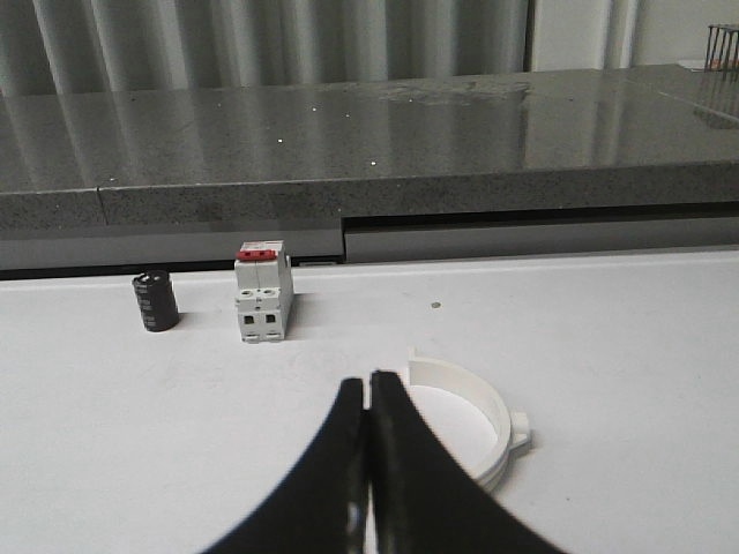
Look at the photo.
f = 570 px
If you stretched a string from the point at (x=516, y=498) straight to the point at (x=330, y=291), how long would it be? about 27.5 centimeters
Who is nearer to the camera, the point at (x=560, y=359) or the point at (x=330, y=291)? the point at (x=560, y=359)
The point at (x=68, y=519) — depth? about 32.2 centimeters
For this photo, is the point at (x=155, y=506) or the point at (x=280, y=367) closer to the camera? the point at (x=155, y=506)
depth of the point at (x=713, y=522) about 30.0 centimeters
